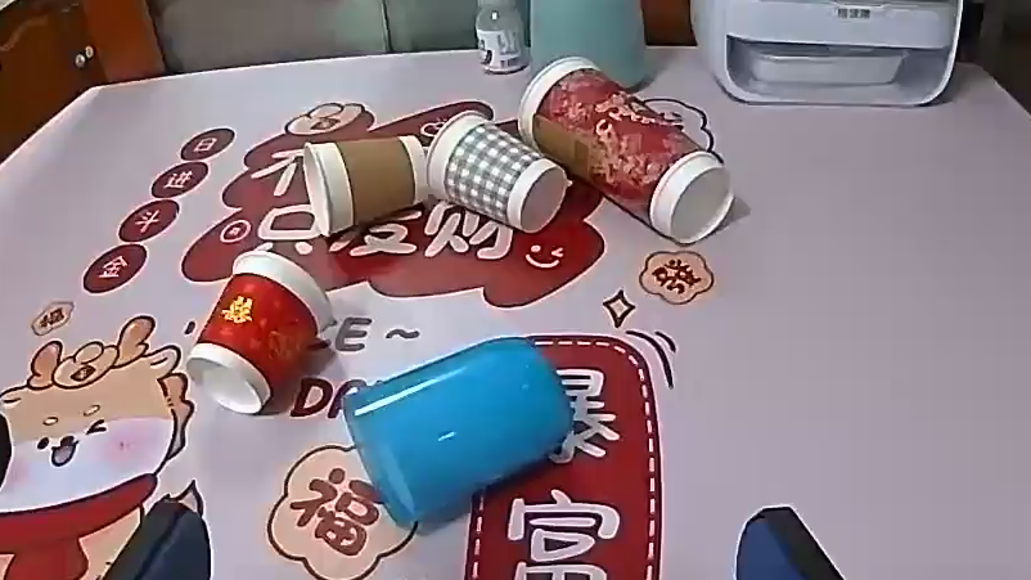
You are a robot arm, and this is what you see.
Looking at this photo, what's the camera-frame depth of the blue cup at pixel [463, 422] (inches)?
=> Around 15.0 in.
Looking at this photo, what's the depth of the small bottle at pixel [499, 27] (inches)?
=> Around 30.8 in.
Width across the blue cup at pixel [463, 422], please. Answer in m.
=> Maybe 0.068 m.
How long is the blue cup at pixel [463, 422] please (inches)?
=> It comes to about 4.2 in.
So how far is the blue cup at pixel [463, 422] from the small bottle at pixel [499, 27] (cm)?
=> That's roughly 53.5 cm.
